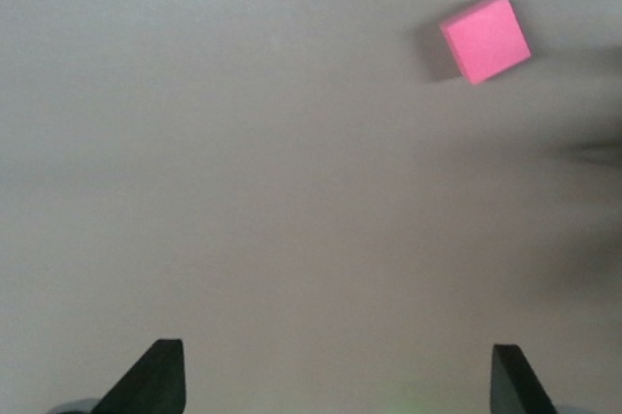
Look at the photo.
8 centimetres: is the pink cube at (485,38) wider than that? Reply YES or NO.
NO
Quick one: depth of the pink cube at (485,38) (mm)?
475 millimetres
